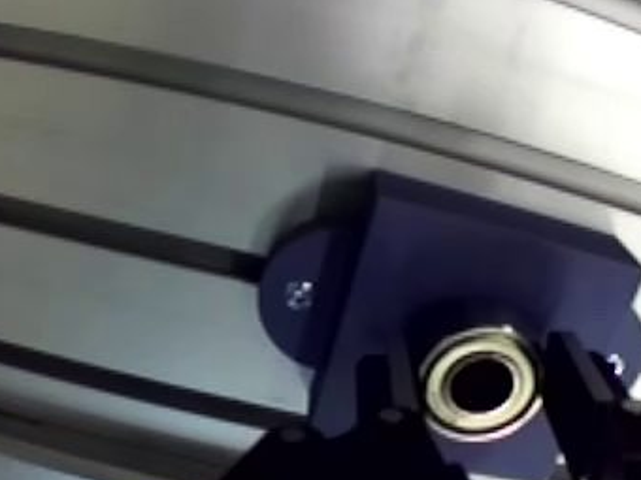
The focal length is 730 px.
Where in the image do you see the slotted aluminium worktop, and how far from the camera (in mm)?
(125, 288), 210 mm

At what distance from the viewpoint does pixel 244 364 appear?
0.218 metres

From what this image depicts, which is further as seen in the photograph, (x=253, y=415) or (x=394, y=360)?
(x=253, y=415)

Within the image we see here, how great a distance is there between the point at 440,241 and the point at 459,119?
3.6 cm

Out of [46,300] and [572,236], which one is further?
[46,300]

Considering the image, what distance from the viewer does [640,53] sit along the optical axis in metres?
0.180

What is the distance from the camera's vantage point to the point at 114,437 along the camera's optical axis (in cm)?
23.1

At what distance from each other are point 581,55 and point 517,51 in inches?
0.71

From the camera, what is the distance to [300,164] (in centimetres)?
19.5

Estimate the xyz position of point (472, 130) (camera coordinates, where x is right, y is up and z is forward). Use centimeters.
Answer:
(4.1, 3.0, 19.4)

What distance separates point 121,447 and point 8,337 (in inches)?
2.08

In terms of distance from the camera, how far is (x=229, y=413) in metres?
0.228

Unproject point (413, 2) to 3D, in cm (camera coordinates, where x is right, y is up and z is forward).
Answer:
(2.3, 6.1, 17.8)

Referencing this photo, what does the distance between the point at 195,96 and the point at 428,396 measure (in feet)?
0.323

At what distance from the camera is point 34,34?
0.615ft

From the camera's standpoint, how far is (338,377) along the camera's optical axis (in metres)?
0.187

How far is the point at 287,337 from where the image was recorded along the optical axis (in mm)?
201
